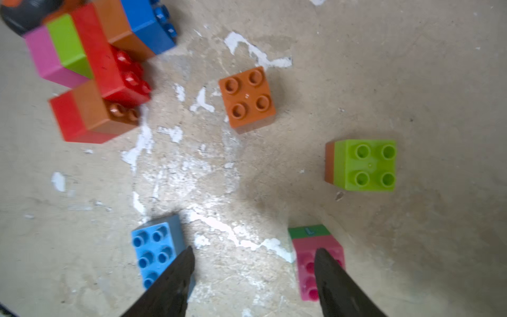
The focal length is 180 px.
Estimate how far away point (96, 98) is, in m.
0.129
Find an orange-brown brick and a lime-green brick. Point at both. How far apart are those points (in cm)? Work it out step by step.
Orange-brown brick: pixel (250, 109), depth ≈ 11.8 cm
Lime-green brick: pixel (66, 40), depth ≈ 12.9 cm
Difference across the image ≈ 14.4 cm
Depth difference = 12.9 - 11.8 = 1.1 cm
Distance = sqrt(difference across the image^2 + depth difference^2) = sqrt(14.4^2 + 1.1^2) = 14.4 cm
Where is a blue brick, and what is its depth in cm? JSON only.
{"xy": [157, 238], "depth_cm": 14.3}
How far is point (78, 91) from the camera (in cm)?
12.9
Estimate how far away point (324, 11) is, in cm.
15.3
